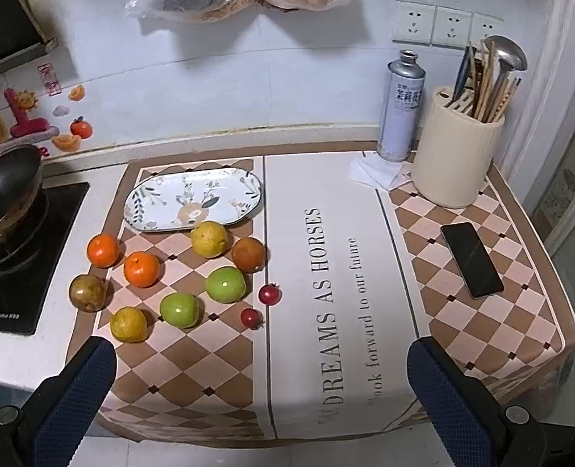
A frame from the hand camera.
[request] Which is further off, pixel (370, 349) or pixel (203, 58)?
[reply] Pixel (203, 58) is the farther one.
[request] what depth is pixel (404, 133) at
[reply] The depth is 697 mm.
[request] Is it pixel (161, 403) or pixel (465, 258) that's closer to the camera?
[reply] Pixel (161, 403) is in front.
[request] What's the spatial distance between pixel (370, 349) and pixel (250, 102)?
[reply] It comes to 548 mm.
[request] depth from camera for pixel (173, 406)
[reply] The camera is 441 mm from pixel (173, 406).
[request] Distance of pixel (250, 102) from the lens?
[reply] Around 722 mm.
